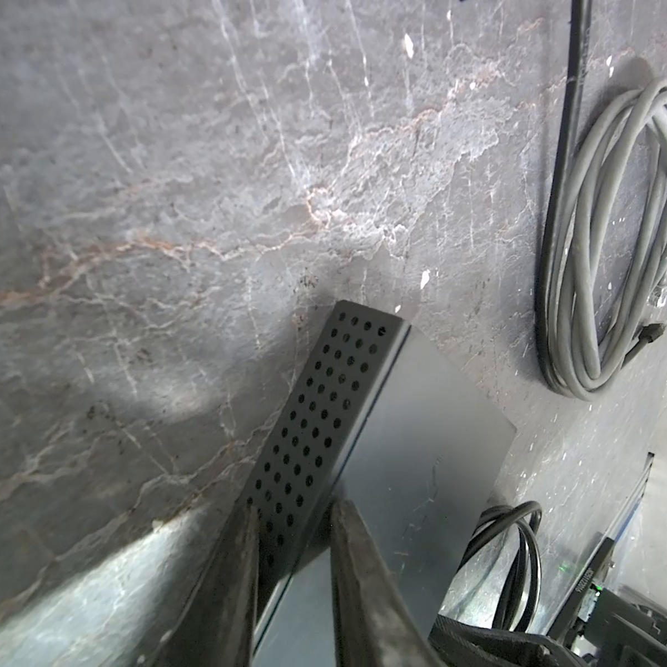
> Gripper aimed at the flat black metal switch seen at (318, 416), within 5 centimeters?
yes
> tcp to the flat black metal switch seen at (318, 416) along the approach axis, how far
about 1.6 centimeters
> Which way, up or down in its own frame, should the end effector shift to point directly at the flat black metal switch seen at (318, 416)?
up
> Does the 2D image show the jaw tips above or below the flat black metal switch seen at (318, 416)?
below
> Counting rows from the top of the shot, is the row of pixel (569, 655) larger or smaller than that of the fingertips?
larger
